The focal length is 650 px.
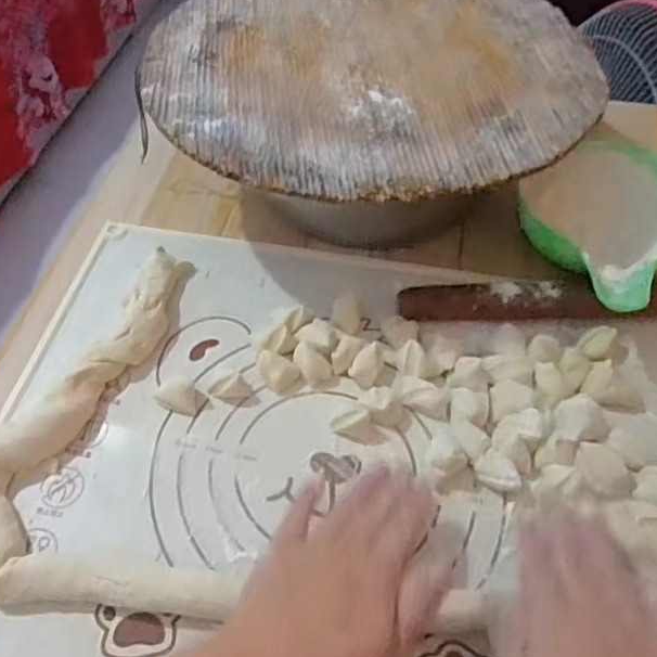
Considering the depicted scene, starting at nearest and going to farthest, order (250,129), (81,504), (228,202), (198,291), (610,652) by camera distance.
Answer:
(610,652) → (81,504) → (250,129) → (198,291) → (228,202)

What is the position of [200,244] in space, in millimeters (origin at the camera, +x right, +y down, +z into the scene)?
(-116, -76, 577)

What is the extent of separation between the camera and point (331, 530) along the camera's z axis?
0.37 metres

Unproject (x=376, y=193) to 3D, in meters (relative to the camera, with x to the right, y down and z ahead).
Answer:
(0.031, -0.088, 0.429)

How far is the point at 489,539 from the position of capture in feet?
1.39

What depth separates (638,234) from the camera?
54.6cm

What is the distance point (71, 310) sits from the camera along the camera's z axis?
0.52 metres

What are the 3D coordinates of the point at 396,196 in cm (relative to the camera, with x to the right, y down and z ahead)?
(4.3, -8.6, 43.2)

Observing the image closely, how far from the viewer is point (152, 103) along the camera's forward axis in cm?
49.6

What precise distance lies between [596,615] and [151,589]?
0.24 meters

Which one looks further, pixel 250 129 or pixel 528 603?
pixel 250 129

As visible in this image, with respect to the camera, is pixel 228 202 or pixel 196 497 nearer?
pixel 196 497

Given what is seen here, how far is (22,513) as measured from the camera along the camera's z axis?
1.353 feet

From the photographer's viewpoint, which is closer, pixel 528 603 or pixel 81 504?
pixel 528 603

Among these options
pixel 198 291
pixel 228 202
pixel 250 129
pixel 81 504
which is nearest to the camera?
pixel 81 504

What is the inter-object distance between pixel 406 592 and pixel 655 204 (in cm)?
39.8

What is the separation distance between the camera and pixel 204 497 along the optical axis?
0.43m

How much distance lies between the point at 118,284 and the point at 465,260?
0.30 meters

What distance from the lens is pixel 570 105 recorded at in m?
0.50

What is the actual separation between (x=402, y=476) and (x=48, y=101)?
1.29m

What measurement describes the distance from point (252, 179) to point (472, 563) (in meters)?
0.28

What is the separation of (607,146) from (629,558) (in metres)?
0.38

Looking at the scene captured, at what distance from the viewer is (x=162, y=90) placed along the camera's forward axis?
502 mm
